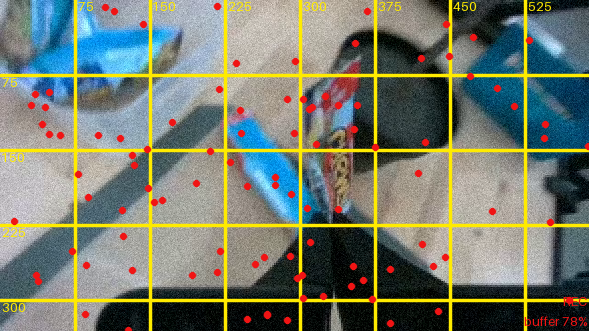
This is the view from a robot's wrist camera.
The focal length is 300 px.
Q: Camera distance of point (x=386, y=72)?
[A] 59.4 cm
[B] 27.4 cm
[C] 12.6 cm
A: B
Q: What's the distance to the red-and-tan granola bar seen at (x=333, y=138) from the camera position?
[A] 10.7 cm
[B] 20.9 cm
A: A
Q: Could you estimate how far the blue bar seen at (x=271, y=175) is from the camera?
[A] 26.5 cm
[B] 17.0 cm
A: A
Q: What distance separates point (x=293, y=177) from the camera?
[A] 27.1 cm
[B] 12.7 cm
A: A
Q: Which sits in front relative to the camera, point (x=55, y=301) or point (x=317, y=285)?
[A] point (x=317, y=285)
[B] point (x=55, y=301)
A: A
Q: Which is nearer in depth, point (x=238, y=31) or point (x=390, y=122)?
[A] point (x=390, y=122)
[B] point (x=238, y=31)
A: A
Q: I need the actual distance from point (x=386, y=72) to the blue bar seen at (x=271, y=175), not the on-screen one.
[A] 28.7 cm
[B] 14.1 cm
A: B
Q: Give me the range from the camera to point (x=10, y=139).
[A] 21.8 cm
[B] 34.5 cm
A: A
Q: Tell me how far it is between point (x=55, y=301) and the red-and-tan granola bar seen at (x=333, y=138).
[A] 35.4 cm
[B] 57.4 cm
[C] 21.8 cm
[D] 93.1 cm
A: C
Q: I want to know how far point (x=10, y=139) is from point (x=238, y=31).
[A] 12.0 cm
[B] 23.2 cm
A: B
